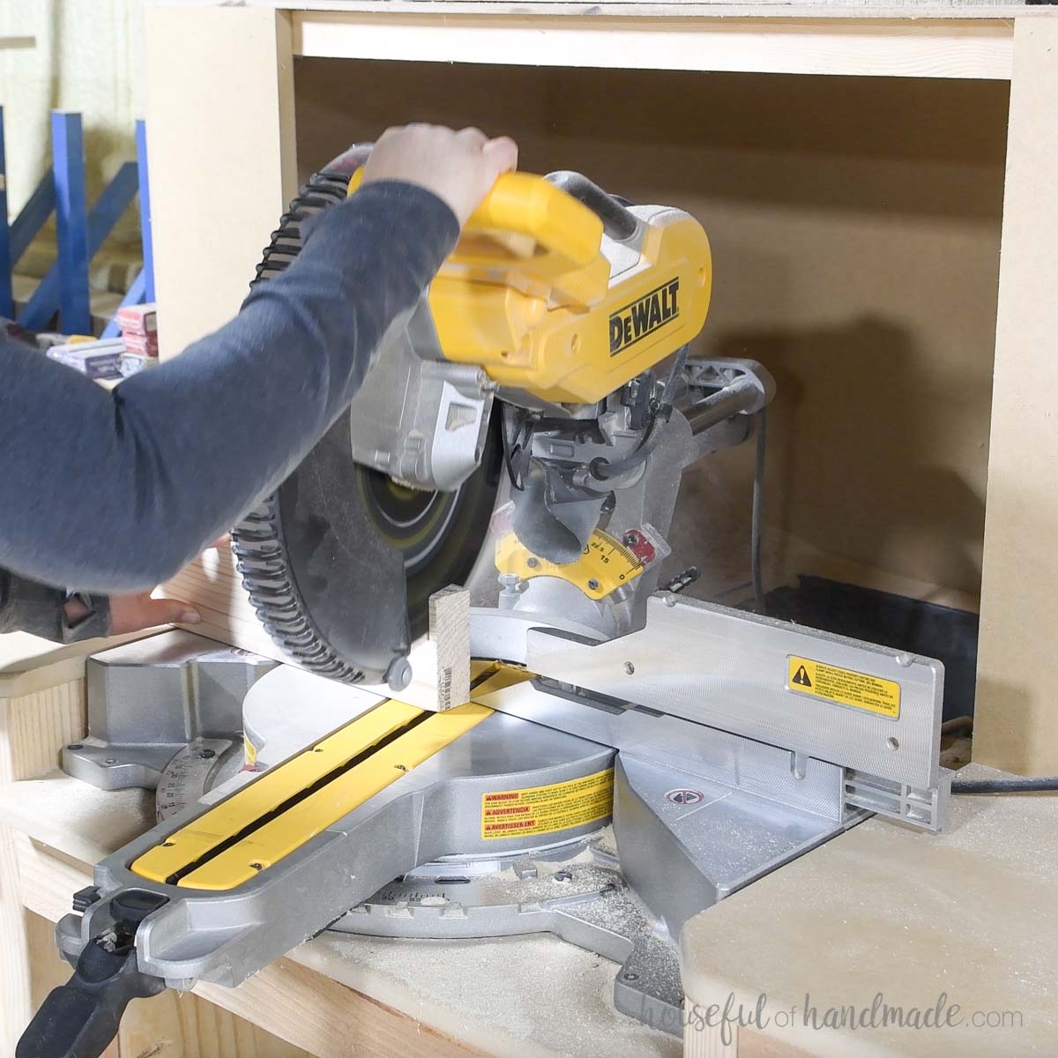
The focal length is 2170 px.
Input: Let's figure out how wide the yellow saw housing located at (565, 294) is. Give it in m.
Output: 0.18
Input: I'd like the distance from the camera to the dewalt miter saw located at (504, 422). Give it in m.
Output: 1.60
